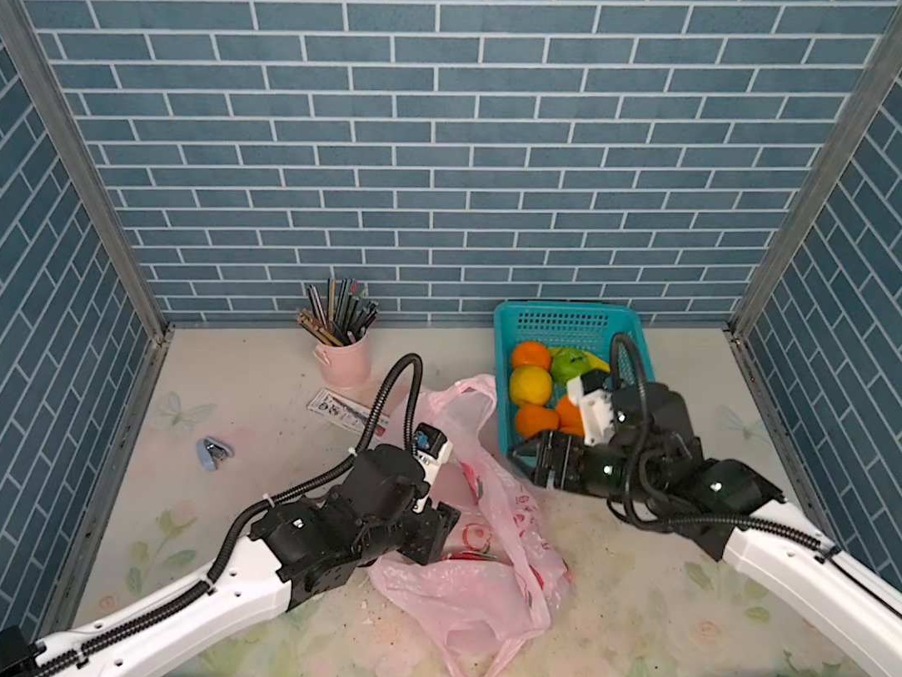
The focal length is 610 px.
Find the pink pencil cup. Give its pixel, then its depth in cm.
(336, 362), 106.4 cm
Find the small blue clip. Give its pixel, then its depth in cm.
(211, 452), 101.8 cm
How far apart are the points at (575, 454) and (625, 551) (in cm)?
33.0
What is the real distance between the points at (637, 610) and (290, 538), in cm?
57.1
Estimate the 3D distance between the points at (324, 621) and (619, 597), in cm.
42.8
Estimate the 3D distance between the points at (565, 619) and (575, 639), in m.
0.027
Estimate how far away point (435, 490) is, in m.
0.995
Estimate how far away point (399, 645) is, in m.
0.846
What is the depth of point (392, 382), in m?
0.583
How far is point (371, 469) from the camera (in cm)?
56.7
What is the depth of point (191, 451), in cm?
104.1
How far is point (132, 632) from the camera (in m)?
0.441
